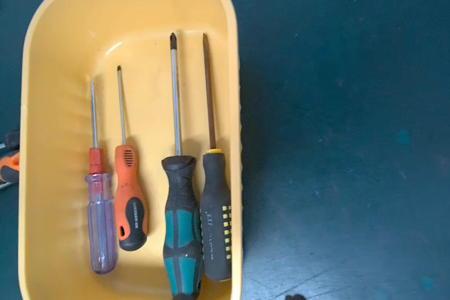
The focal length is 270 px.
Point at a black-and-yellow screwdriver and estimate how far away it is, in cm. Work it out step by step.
Pixel: (214, 198)
Opposite edges: (209, 47), (218, 280)
Size in the image = √((218 − 209)² + (280 − 47)²) = 233 px
True size ≈ 18.7 cm
Distance = focal length × true size ÷ size in the image = 270 × 18.7 ÷ 233 = 21.7 cm
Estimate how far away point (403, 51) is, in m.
0.218
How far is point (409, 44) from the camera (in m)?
0.218
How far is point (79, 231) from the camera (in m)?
0.242
